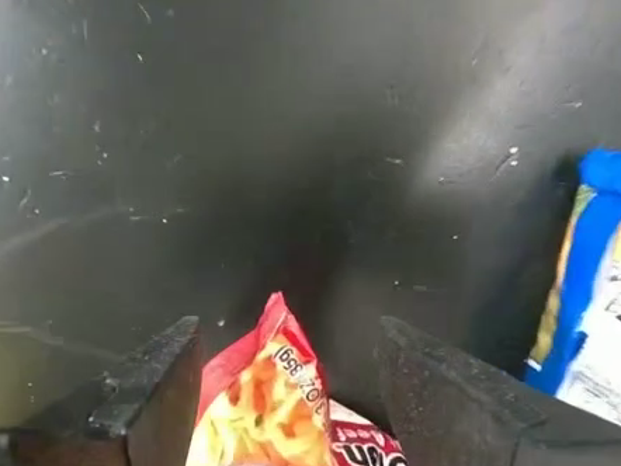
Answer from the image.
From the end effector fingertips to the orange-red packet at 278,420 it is 2 centimetres.
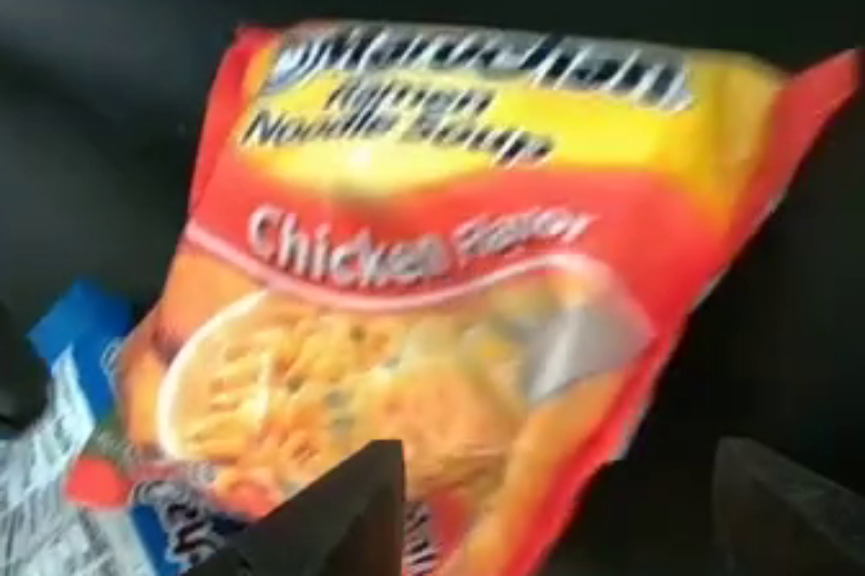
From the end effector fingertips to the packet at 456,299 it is 4 centimetres.
